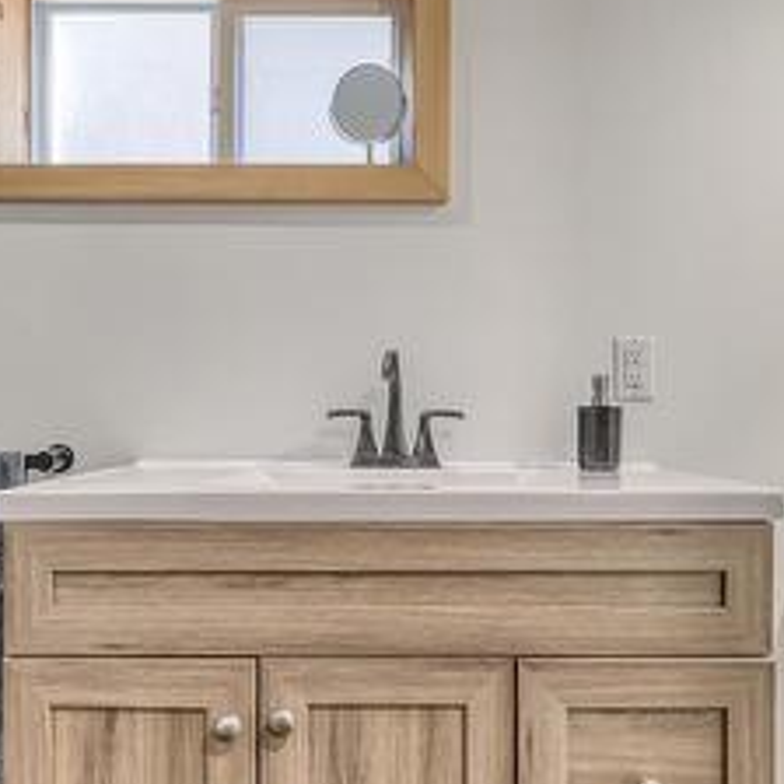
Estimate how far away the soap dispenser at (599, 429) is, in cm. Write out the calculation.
Edges: (599, 373), (599, 473)
Physical size ~ 15.8 cm
Size in pixels = 473 - 373 = 100 px
Focal length ~ 1060 px
Depth = focal length * physical size / size in pixels = 1060 * 15.8 / 100 = 167.5 cm
